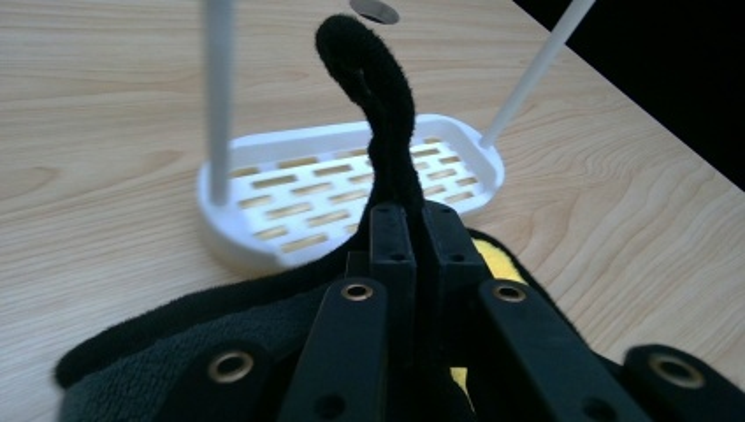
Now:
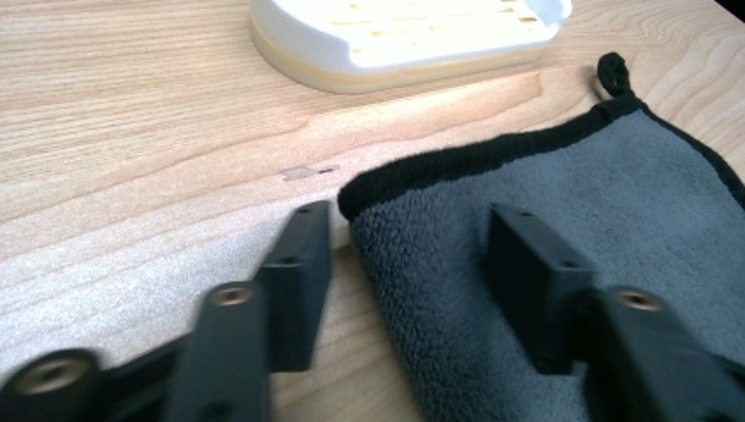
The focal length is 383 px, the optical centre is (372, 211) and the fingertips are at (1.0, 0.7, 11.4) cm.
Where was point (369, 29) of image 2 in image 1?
[306, 216]
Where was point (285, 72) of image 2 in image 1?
[225, 265]
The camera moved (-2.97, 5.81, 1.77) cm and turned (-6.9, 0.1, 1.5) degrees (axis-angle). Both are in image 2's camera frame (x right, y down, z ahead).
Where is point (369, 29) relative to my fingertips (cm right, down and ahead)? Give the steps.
Match in image 1: (306, 216)
Lens distortion: small
Corrected for the turn = (306, 216) rotated by (6.9, -0.1, -1.5) degrees = (304, 171)
Shift in y = 171 - 29 = 142 px
Pixels from centre = 171 - 211 = -40 px
Depth = (focal length * move down - pixels from centre * move ahead) / shift = (383 * 5.81 - (-40) * 1.77) / 142 = (2225.23 - (-70.8)) / 142 = 2296.03 / 142 = 16.2 cm
Right of the camera = (x - centre x) * depth / focal length = (369 - 372) * 16.2 / 383 = -0.1 cm
Down from the camera = (y - centre y) * depth / focal length = (29 - 211) * 16.2 / 383 = -7.7 cm
From the fingertips = (right, down, depth) - fingertips = (-0.1, -7.7, 16.2) - (1.0, 0.7, 11.4) = (-1.1, -8.4, 4.8) cm
Would closing now pinch that exact spot? no
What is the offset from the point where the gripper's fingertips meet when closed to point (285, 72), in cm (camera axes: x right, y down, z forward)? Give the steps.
Match in image 1: (225, 265)
Lens distortion: small
Corrected for the turn = (225, 265) rotated by (6.9, -0.1, -1.5) degrees = (227, 222)
Shift in y = 222 - 72 = 150 px
Pixels from centre = 222 - 211 = 11 px
Depth = (focal length * move down - pixels from centre * move ahead) / shift = (383 * 5.81 - 11 * 1.77) / 150 = (2225.23 - 19.47) / 150 = 2205.76 / 150 = 14.7 cm
Right of the camera = (x - centre x) * depth / focal length = (285 - 372) * 14.7 / 383 = -3.3 cm
Down from the camera = (y - centre y) * depth / focal length = (72 - 211) * 14.7 / 383 = -5.3 cm
From the fingertips = (right, down, depth) - fingertips = (-3.3, -5.3, 14.7) - (1.0, 0.7, 11.4) = (-4.3, -6.0, 3.3) cm
Would closing now pinch that exact spot? no
